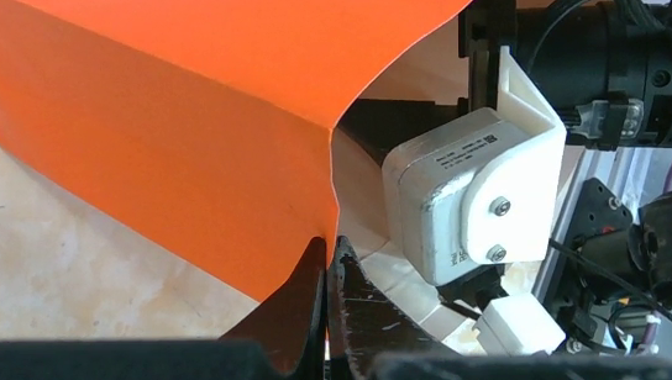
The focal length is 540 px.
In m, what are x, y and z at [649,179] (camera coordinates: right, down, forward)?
(0.367, -0.013, 0.627)

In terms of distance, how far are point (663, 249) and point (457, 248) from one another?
1.142 feet

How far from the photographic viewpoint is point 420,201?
0.473 feet

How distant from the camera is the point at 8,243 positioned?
0.959 ft

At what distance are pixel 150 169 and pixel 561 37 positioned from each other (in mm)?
156

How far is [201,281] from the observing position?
340mm

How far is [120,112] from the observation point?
16.2cm

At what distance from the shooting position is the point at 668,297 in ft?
1.40

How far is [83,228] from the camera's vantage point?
31.4 centimetres

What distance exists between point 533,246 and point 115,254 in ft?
0.81

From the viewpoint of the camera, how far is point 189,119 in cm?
14.0

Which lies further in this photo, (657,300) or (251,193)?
(657,300)

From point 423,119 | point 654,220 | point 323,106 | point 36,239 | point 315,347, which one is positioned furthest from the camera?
point 654,220

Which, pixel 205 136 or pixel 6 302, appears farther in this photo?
pixel 6 302

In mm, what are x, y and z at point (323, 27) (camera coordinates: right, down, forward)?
(-3, -40, 129)

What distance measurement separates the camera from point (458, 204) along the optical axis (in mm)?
147

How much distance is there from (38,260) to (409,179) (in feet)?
0.80

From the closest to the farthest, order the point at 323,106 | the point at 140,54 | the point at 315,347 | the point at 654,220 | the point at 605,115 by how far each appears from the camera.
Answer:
the point at 315,347 → the point at 323,106 → the point at 140,54 → the point at 605,115 → the point at 654,220

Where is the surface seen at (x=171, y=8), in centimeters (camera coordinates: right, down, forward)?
(-4.6, -5.1, 14.7)

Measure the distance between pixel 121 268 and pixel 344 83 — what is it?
251 millimetres

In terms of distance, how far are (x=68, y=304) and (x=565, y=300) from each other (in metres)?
0.41

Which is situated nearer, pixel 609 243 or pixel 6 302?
pixel 6 302

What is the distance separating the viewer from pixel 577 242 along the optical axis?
0.52 meters
